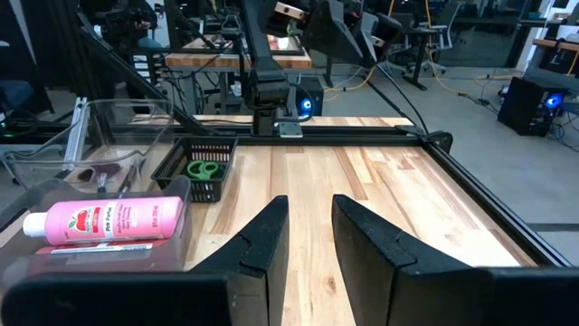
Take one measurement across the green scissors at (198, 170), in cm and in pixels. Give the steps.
True size ≈ 5.6 cm
Endpoints: (187, 170), (216, 170)
Size in the image = 216 - 187 = 29 px
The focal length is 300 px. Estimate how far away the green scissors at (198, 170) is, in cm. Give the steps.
Depth = focal length × true size / size in the image = 300 × 5.6 / 29 = 57.9 cm
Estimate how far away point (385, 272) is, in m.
0.061
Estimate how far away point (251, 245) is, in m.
0.069
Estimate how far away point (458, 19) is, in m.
4.456
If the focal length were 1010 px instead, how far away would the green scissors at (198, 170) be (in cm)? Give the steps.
Depth = focal length × true size / size in the image = 1010 × 5.6 / 29 = 195.0 cm
